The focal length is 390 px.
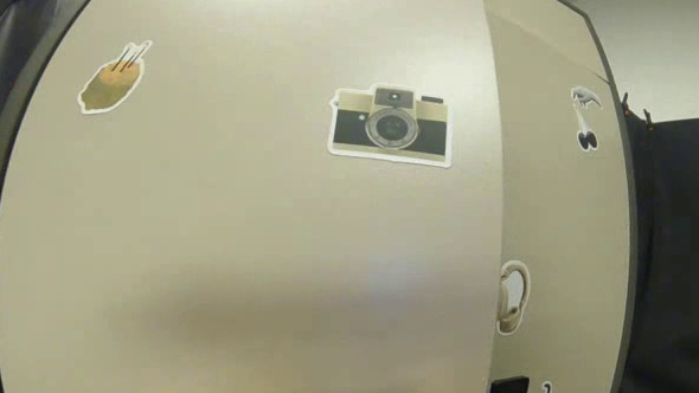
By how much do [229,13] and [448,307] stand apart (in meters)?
0.179

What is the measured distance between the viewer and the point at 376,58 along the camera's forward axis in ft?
0.510

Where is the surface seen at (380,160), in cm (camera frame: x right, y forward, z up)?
(1.1, 14.0, 1.6)

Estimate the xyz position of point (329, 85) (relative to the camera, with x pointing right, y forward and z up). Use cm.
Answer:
(-0.8, 14.9, 5.2)

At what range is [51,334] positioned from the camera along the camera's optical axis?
0.111 m

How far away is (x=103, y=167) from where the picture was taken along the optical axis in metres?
0.133

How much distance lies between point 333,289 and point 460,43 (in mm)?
139

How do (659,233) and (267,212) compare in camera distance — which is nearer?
(267,212)

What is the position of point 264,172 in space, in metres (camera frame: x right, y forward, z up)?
(-0.030, 0.136, 0.011)

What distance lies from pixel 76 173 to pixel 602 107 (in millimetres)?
429

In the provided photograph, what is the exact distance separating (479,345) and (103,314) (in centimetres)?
14.3

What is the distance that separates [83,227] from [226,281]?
6.8 cm

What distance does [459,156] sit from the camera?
14.3cm

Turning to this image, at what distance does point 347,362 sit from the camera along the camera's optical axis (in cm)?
11.7

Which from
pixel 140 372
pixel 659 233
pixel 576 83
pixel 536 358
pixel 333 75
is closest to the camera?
pixel 140 372

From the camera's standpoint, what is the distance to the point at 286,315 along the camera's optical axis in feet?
0.398

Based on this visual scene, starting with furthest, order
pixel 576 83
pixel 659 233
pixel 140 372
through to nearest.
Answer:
1. pixel 659 233
2. pixel 576 83
3. pixel 140 372

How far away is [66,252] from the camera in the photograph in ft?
0.401

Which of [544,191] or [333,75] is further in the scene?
[544,191]

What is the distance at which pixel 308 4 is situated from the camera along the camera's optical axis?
0.541ft

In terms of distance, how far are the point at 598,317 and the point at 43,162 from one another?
39.3 centimetres

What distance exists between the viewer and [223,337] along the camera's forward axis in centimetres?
11.7

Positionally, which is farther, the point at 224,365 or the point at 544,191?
the point at 544,191
